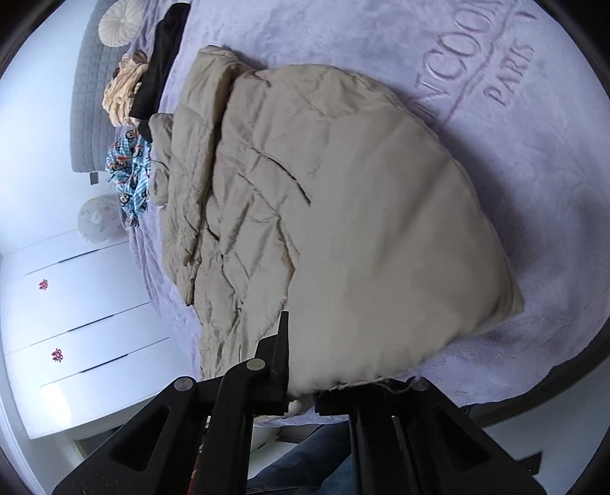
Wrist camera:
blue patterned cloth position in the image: x=129, y=171
